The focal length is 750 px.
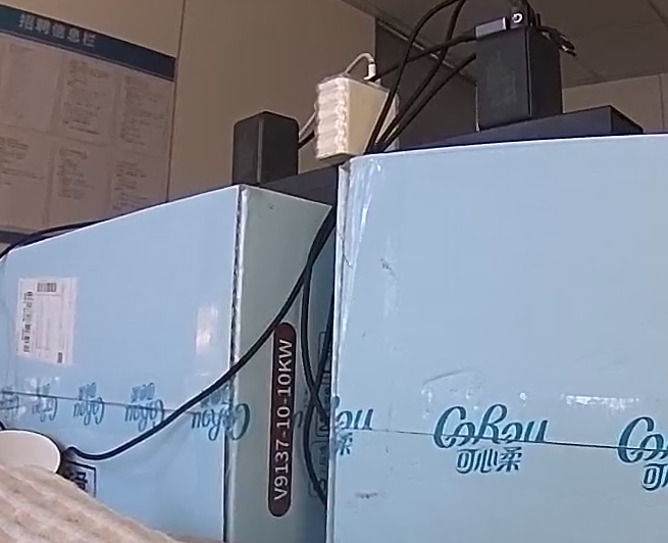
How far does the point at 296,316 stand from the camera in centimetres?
46.6

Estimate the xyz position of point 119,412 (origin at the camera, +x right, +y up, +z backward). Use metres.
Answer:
(-0.154, -0.099, -0.524)

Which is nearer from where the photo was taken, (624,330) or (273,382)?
(624,330)

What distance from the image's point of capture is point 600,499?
0.303m

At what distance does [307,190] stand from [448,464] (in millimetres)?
245

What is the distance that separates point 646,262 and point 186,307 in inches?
11.12

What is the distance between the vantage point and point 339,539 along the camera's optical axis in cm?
36.5

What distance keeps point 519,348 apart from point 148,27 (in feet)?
8.605

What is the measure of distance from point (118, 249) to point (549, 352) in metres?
0.342

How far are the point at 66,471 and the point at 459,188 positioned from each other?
1.283 ft

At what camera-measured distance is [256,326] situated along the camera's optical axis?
44.8 centimetres

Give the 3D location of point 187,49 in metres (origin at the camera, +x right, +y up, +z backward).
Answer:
(-0.546, 0.858, -2.790)

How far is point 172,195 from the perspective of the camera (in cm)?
270.4

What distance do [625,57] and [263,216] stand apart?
13.053 ft

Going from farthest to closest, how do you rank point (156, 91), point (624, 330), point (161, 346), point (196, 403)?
point (156, 91) → point (161, 346) → point (196, 403) → point (624, 330)

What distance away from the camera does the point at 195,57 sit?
2.819 metres

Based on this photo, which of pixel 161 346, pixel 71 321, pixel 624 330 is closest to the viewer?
pixel 624 330

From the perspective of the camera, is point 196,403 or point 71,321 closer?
point 196,403

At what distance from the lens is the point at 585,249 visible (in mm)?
325

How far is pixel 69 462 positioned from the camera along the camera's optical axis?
1.849 ft

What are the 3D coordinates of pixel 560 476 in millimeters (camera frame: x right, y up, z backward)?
(100, -87, -314)

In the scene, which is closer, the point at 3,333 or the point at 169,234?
the point at 169,234

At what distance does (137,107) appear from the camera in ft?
8.540
